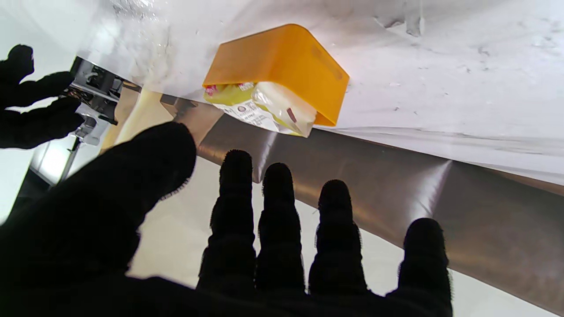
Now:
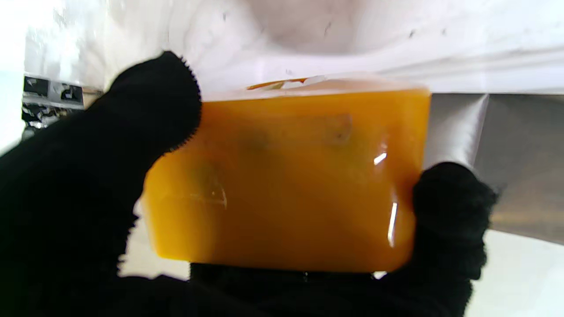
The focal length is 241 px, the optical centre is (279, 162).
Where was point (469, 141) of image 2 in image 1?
[433, 192]
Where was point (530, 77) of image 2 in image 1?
[475, 153]
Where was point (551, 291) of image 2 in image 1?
out of view
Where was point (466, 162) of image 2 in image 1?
[428, 207]
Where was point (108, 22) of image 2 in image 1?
[200, 52]
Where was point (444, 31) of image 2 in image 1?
[415, 112]
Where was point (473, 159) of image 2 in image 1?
[434, 206]
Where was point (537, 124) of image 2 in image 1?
[483, 190]
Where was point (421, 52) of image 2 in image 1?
[403, 121]
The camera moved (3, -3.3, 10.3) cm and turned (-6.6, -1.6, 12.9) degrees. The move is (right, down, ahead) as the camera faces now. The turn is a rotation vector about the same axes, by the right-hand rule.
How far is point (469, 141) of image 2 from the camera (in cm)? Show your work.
In image 1: (433, 192)
Lens distortion: small
Corrected for the turn = (433, 192) rotated by (6.6, 1.6, -12.9) degrees = (442, 128)
Disparity in x = 442 - 469 = -27 px
Pixels from centre = 442 - 279 = 163 px
Depth = (focal length · move right - pixels from centre · move ahead) / disparity = (241 · 3 - 163 · 10.3) / (-27) = (723 - 1678.9) / (-27) = -955.9 / (-27) = 35.4 cm
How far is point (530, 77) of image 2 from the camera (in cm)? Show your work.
In image 1: (475, 153)
Lens distortion: too large to triangulate
Depth ≈ 25.6 cm
